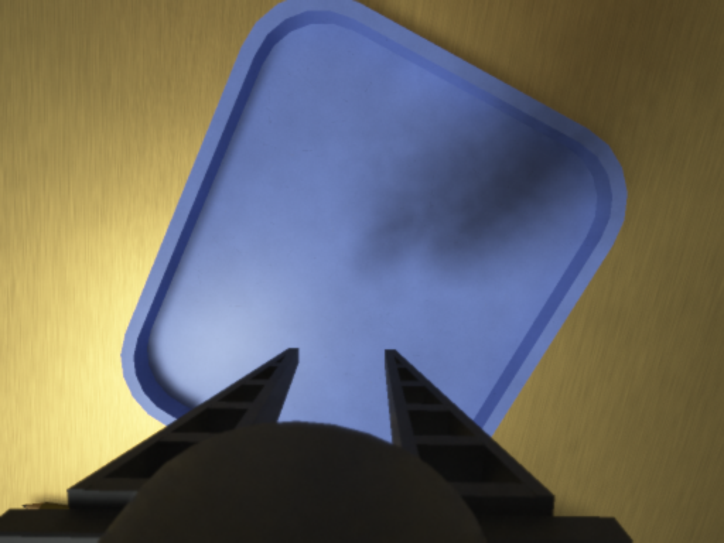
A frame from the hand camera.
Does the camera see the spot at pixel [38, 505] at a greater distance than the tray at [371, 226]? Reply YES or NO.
YES.

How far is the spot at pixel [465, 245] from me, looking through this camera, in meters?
0.216 m.

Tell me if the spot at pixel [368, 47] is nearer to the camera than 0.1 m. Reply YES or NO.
NO.

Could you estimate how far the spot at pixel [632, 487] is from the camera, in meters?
0.245 m.

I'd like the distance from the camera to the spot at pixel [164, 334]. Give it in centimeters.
23.0 cm.

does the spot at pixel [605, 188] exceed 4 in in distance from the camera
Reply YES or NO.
YES.

